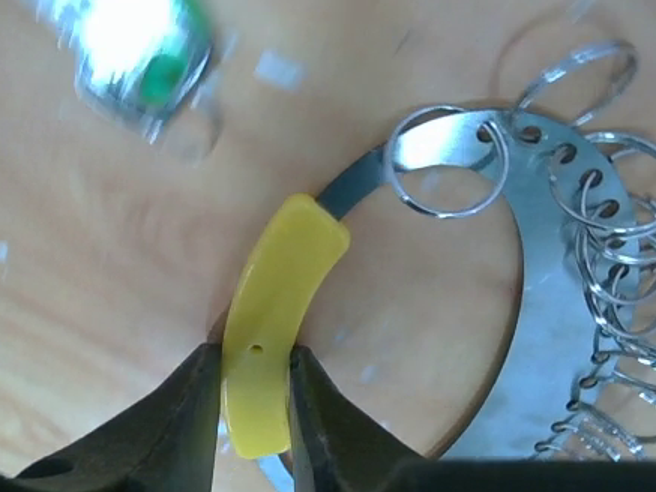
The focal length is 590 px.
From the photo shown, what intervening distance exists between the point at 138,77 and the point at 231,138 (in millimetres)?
21

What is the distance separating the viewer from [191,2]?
0.349 ft

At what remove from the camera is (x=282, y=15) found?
10.8 centimetres

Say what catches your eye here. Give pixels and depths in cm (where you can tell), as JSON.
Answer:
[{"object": "keyring", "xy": [539, 273]}, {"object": "green-headed key", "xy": [111, 3], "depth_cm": 10.4}]

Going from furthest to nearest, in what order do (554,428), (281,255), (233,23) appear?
(554,428) → (281,255) → (233,23)

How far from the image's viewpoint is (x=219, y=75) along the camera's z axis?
0.371 feet

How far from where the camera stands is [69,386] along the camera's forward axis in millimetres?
155

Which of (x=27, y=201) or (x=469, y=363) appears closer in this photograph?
(x=27, y=201)

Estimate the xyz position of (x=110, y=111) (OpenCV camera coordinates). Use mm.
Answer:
(-44, -27, 117)

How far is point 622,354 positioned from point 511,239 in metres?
0.045

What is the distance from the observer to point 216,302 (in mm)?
140

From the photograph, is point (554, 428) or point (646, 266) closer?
point (646, 266)

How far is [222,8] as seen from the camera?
0.107 meters

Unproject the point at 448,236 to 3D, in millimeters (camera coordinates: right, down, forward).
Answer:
(26, -2, 131)

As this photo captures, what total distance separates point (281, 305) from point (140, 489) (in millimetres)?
74

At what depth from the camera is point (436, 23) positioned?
109mm

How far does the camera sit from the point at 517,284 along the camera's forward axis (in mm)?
138

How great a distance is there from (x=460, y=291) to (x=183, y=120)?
73 mm
